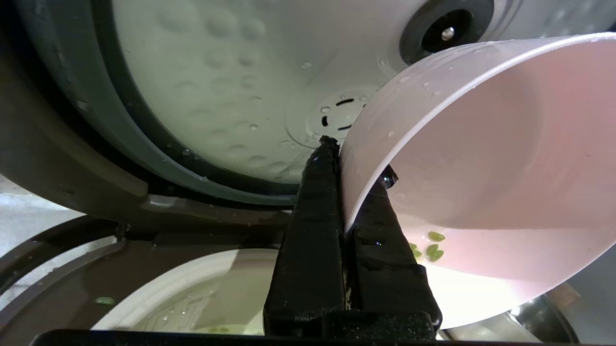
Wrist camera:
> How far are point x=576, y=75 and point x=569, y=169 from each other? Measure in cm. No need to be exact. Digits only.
5
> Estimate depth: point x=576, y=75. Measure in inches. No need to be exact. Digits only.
5
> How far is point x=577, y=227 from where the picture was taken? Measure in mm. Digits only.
147
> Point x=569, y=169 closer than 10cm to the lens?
Nope.
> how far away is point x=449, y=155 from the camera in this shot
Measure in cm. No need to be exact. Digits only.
16
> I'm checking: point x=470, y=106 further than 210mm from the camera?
Nope.
